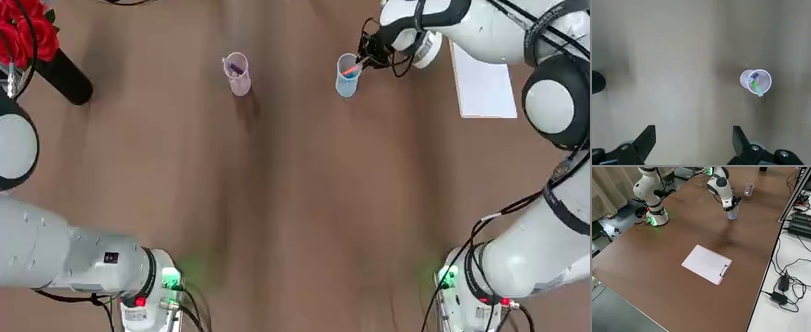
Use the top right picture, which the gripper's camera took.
The axial distance from the jaws to the green pen at (757, 88) is 13 in.
Centering the tool tip on the green pen at (757, 88) calls for a sideways translation of 8 in to the right.
